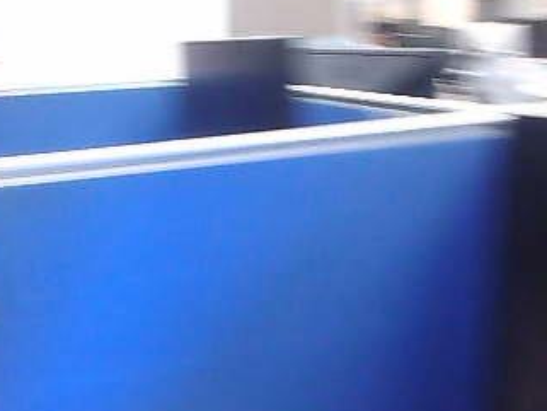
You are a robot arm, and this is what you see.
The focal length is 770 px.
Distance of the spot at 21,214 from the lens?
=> 70.4cm
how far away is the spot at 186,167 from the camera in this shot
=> 74.8cm
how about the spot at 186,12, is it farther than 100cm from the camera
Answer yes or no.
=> Yes
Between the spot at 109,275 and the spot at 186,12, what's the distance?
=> 183.5cm
